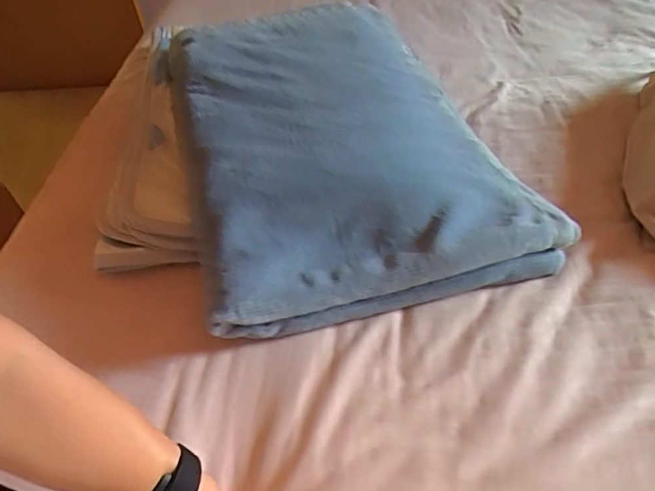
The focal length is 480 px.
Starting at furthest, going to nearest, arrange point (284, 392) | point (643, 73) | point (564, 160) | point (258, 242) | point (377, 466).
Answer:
point (643, 73)
point (564, 160)
point (258, 242)
point (284, 392)
point (377, 466)

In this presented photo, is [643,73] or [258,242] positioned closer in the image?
[258,242]

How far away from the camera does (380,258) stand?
582mm

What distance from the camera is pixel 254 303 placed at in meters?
0.539

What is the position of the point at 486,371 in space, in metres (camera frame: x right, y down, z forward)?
(0.177, 0.140, 0.531)

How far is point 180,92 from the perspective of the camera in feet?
2.773

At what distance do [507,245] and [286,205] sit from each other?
279 millimetres

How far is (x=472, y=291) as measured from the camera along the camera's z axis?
597mm

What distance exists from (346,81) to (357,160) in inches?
8.85

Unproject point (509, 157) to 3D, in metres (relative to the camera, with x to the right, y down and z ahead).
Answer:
(0.305, -0.147, 0.797)

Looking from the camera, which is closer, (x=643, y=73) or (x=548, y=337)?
(x=548, y=337)

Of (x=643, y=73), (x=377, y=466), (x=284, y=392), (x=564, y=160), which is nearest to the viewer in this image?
(x=377, y=466)

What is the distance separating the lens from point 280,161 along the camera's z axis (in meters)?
0.658

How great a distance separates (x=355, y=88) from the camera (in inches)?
31.62

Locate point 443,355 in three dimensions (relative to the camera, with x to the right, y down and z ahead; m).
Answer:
(0.133, 0.126, 0.548)

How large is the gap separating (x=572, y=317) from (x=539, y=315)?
0.042m

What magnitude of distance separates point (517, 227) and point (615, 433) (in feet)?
0.825

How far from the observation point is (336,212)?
0.612 metres

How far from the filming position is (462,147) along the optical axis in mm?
731

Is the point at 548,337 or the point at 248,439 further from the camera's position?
the point at 548,337

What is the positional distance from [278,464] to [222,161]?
381 mm

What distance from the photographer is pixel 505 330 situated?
0.566 meters

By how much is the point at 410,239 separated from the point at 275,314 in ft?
0.615
